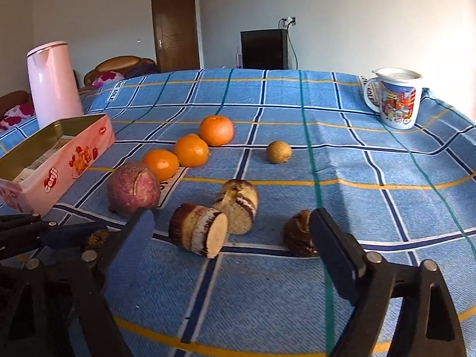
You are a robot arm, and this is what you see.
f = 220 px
Q: Which way would a fan aimed from the dark fruit at [300, 233] at the pink kettle push the air, right or left as seen by the camera?
a) right
b) left
A: b)
Q: Reading the image from right to left, which do you come to first, the pink kettle or the dark fruit at [300, 233]?
a) the pink kettle
b) the dark fruit
A: b)
Q: If a lamp at the camera lit two equally pale objects, which would get less light, the pink kettle or the dark fruit at [300, 233]?
a) the dark fruit
b) the pink kettle
A: b)
Q: A rope from the camera is just long enough to reach the dark fruit at [300, 233]. Would it reach the pink kettle too?
a) yes
b) no
A: b)
